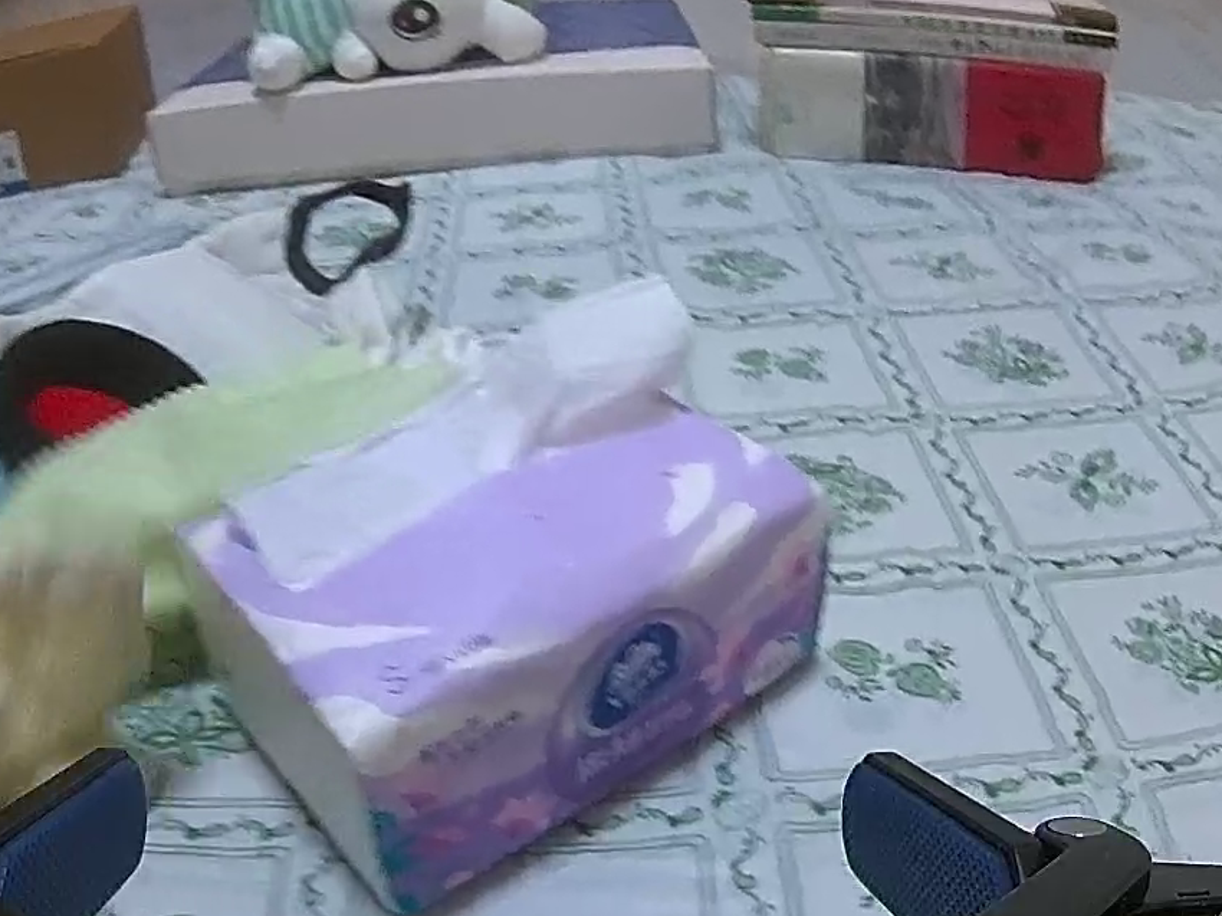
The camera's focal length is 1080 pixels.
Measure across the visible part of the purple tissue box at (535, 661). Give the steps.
Physical size: about 8.0 cm
Edges: (491, 476), (573, 815)
Size in the image = sqrt((573 - 491)^2 + (815 - 476)^2) = 349 px
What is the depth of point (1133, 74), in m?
0.796
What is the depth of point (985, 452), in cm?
35.8
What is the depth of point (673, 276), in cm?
48.7
